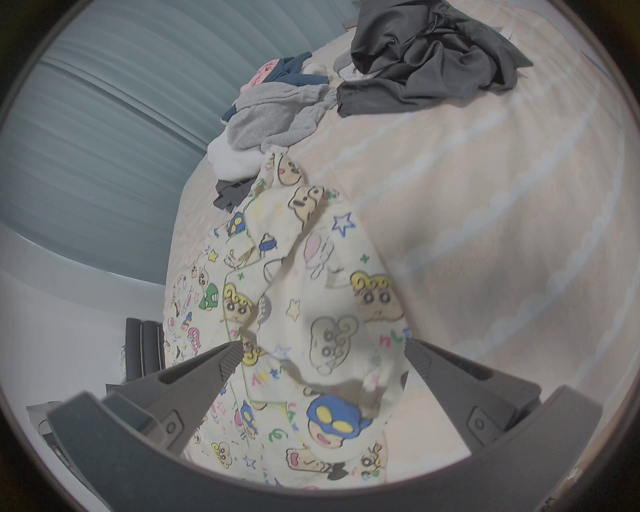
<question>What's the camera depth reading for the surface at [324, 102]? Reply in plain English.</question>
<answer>24.4 cm, roughly.</answer>
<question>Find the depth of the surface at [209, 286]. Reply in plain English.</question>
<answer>Roughly 25.2 cm from the viewpoint.</answer>
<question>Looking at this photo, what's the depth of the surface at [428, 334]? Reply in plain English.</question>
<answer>10.5 cm from the camera.</answer>
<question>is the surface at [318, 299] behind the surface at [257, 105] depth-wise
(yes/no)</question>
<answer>No.</answer>
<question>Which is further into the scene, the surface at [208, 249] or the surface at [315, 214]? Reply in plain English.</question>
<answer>Probably the surface at [208, 249].</answer>
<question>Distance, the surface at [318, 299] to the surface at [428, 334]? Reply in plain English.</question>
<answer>Close to 9.8 cm.</answer>
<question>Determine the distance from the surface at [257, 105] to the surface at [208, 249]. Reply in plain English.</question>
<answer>Approximately 29.2 cm.</answer>
